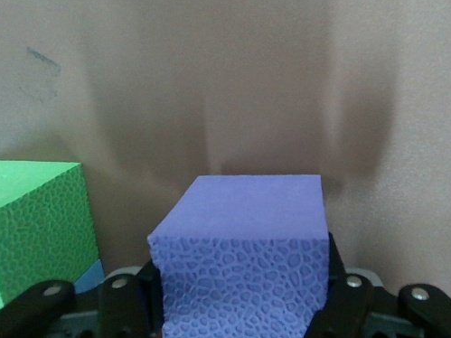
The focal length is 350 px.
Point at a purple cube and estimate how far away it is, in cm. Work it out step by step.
Pixel: (239, 250)
Edges: (153, 258), (328, 257)
Apparent span = √((328 − 153)² + (258 − 257)²) = 175 px
Physical span ≈ 5.9 cm
Distance = focal length × physical span / apparent span = 350 × 5.9 / 175 = 11.8 cm
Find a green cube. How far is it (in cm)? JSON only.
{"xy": [39, 238], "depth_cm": 16.1}
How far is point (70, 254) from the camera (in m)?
0.181
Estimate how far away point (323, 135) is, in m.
0.166
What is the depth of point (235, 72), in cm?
16.4
